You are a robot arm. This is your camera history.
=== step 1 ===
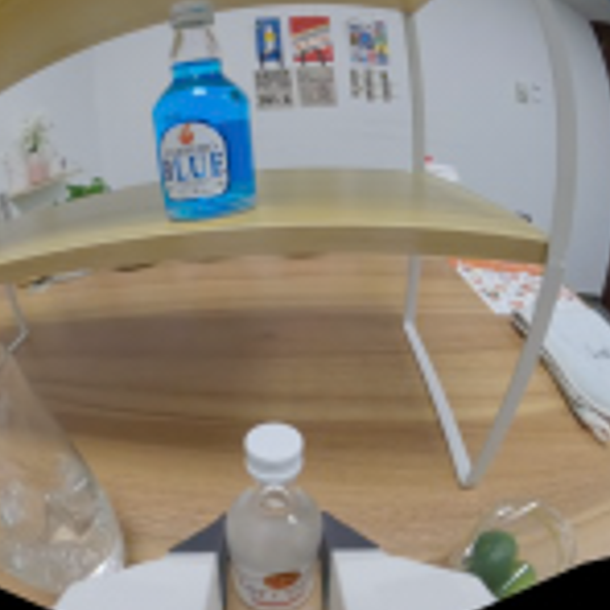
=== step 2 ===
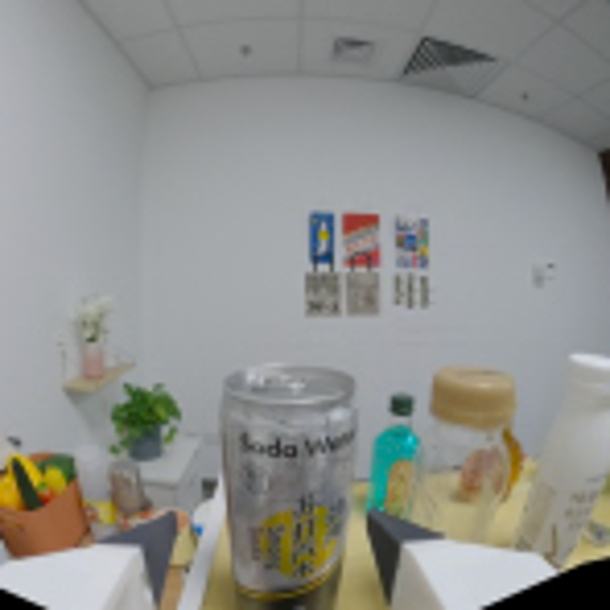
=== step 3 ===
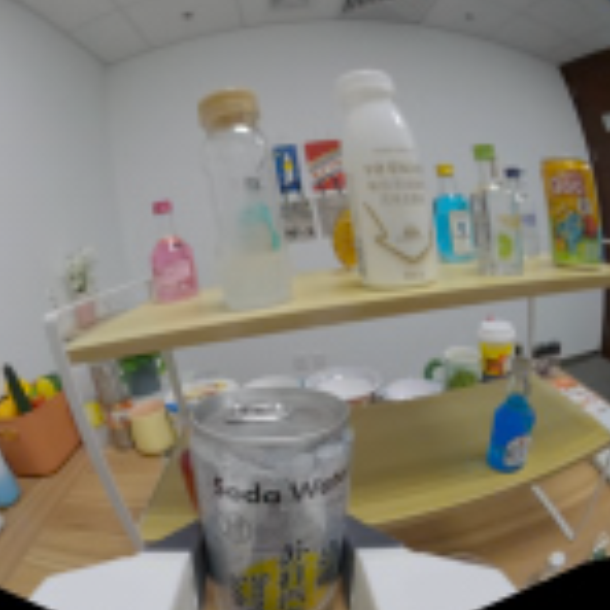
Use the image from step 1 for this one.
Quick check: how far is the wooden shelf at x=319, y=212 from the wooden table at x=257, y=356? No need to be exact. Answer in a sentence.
The 3D distance between the wooden shelf at x=319, y=212 and the wooden table at x=257, y=356 comes to 210 millimeters.

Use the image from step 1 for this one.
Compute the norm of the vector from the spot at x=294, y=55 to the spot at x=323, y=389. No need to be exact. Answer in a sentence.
The spot at x=294, y=55 and the spot at x=323, y=389 sit about 1865 millimeters from each other.

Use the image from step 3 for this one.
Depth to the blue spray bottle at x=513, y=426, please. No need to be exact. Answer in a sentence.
In camera coordinates, the blue spray bottle at x=513, y=426 has a depth of 247 millimeters.

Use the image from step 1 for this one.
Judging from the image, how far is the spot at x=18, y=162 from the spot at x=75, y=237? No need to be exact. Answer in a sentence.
Taking depth into account, the spot at x=18, y=162 and the spot at x=75, y=237 are 1518 millimeters apart.

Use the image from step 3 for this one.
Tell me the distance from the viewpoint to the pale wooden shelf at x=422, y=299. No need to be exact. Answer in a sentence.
By my estimate, the pale wooden shelf at x=422, y=299 is 201 millimeters from the camera.

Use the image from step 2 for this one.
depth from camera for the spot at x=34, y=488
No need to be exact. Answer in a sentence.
The range from the camera to the spot at x=34, y=488 is 416 millimeters.

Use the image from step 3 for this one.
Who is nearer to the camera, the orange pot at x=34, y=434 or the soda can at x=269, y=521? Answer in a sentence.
In the depth comparison of the orange pot at x=34, y=434 and the soda can at x=269, y=521, the closer one is the soda can.

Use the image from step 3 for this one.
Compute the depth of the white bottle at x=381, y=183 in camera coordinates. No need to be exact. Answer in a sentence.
The distance from the camera to the white bottle at x=381, y=183 is 206 millimeters.

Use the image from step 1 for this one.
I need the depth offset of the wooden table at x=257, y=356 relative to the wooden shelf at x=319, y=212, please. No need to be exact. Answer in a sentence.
The wooden table at x=257, y=356 sits deeper in the scene than the wooden shelf at x=319, y=212, by 187 millimeters.

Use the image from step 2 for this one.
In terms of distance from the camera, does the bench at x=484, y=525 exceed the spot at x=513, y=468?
no

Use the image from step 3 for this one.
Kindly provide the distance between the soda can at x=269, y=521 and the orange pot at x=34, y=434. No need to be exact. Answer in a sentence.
The 3D distance between the soda can at x=269, y=521 and the orange pot at x=34, y=434 comes to 696 millimeters.

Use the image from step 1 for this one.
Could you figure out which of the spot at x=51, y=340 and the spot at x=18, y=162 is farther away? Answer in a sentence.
Of the pair the spot at x=51, y=340 and the spot at x=18, y=162, the one farther out is the spot at x=18, y=162.

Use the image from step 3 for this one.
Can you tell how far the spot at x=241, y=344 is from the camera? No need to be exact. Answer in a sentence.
The spot at x=241, y=344 sits 2102 millimeters from the camera.

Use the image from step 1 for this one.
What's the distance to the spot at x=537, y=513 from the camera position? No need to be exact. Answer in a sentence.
The range from the camera to the spot at x=537, y=513 is 121 millimeters.

